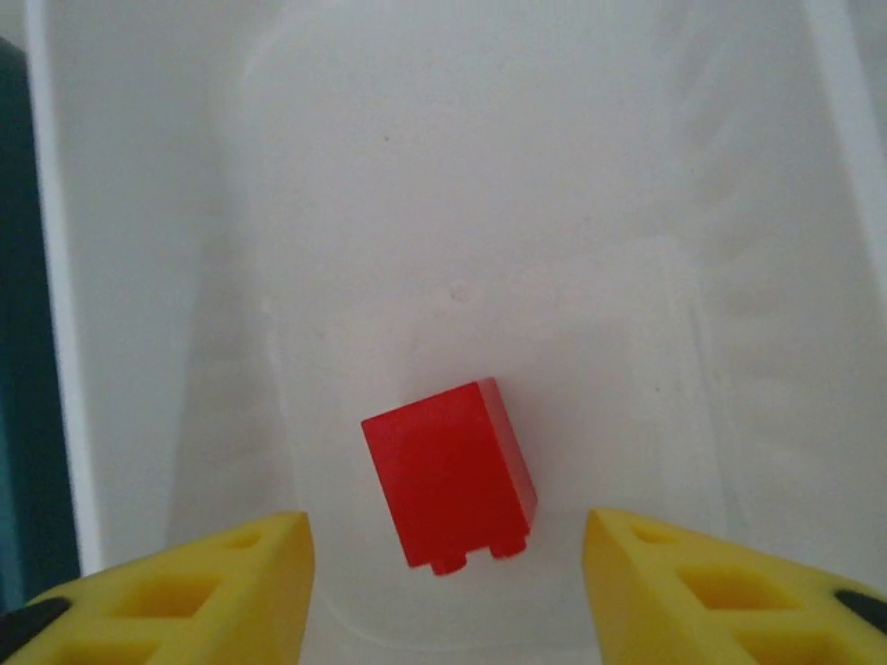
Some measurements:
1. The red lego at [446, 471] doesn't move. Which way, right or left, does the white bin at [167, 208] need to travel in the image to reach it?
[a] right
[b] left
[a]
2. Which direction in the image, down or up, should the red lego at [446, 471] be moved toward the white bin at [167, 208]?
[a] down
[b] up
[b]
